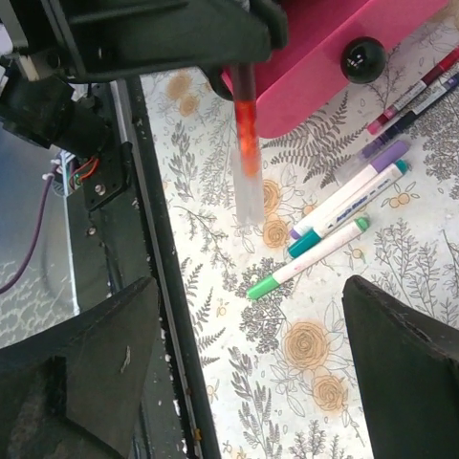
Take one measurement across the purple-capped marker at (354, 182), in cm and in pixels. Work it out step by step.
True size ~ 12.5 cm
Edge pixels: (289, 234), (405, 142)
Apparent size = sqrt((405 - 289)**2 + (234 - 142)**2) = 148 px
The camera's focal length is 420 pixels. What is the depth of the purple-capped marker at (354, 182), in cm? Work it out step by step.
Distance = focal length * true size / apparent size = 420 * 12.5 / 148 = 35.5 cm
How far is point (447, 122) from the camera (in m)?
0.337
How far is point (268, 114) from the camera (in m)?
0.305
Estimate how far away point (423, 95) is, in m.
0.353
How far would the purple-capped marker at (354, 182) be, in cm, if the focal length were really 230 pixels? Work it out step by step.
Distance = focal length * true size / apparent size = 230 * 12.5 / 148 = 19.4 cm
